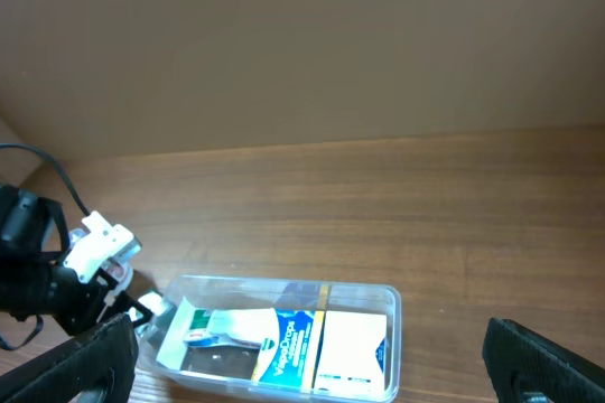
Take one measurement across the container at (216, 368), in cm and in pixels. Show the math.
True size ≈ 32.8 cm
Edge pixels: (143, 334), (400, 345)
Size in the image = sqrt((400 - 143)^2 + (345 - 334)^2) = 257 px
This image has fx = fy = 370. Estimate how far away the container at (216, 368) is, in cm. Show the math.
Distance = focal length * true size / size in the image = 370 * 32.8 / 257 = 47.2 cm
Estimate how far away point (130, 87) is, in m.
0.800
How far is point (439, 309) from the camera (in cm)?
50.6
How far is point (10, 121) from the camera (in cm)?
93.5
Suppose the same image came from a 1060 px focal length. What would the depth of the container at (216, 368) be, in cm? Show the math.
Distance = focal length * true size / size in the image = 1060 * 32.8 / 257 = 135.3 cm
